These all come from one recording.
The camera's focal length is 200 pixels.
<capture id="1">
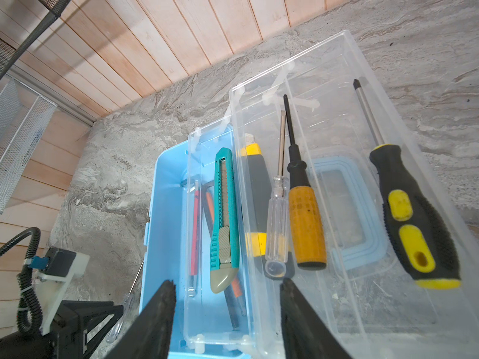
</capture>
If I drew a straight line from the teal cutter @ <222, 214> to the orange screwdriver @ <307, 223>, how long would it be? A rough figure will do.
about 109 mm
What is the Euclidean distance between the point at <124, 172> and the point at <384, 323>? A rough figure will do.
about 555 mm
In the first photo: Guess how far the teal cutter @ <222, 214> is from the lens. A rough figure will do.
about 234 mm
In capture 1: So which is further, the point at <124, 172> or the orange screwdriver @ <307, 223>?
the point at <124, 172>
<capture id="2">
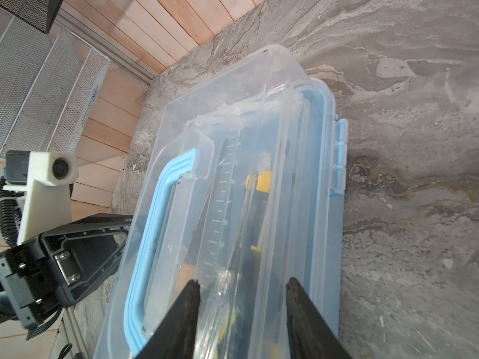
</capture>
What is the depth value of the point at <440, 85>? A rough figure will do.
about 164 mm
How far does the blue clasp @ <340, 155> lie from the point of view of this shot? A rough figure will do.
about 135 mm
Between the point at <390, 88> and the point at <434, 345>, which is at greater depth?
the point at <390, 88>
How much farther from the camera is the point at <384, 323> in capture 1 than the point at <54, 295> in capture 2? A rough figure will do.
29 mm
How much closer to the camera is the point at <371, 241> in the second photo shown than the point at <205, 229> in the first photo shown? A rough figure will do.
164 mm
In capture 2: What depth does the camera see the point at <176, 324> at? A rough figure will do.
about 67 mm
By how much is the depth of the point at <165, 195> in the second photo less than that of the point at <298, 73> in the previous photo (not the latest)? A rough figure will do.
28 mm
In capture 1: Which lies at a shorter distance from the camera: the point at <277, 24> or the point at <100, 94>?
the point at <277, 24>
